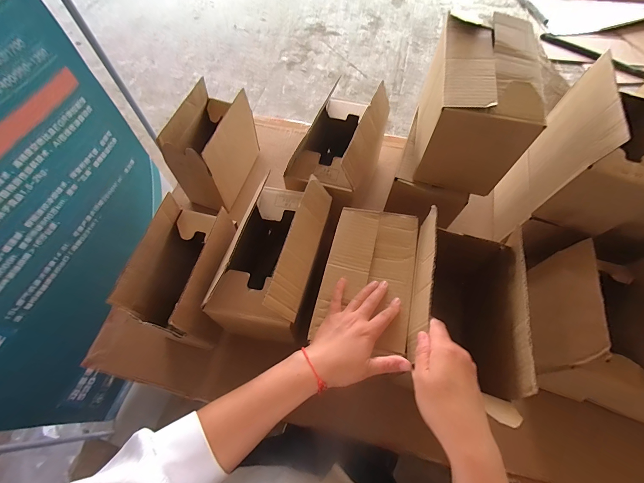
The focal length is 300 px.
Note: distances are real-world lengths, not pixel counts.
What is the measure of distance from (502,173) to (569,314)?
9.26 inches

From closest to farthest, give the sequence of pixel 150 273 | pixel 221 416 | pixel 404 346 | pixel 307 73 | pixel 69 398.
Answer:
pixel 221 416, pixel 404 346, pixel 150 273, pixel 69 398, pixel 307 73

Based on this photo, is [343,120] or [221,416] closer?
[221,416]

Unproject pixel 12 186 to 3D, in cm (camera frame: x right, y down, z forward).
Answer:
(-64.0, -11.5, 61.2)

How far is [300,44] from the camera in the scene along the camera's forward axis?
2.45 meters

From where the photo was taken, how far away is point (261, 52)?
2337 mm

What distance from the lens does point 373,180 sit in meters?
0.72

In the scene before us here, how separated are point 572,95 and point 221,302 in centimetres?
66.4

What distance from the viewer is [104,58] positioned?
677 mm

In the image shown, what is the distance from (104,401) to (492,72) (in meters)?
1.45

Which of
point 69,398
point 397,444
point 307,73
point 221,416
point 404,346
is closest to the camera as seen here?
point 221,416

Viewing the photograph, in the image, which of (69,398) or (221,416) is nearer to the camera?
(221,416)

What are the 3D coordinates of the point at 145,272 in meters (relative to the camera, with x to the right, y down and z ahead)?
(-0.271, 0.047, 0.454)

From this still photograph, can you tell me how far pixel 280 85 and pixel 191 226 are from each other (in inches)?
78.22

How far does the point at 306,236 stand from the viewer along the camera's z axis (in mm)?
446

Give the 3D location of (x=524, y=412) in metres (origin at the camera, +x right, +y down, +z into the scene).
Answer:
(0.344, 0.291, 0.503)

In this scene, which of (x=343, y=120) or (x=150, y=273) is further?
(x=343, y=120)

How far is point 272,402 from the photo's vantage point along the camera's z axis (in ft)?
1.07

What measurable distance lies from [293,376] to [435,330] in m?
0.17

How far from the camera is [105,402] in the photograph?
1.06 meters

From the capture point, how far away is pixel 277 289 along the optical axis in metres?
0.39

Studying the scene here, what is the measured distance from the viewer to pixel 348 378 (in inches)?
13.71

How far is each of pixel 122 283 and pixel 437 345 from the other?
1.368ft
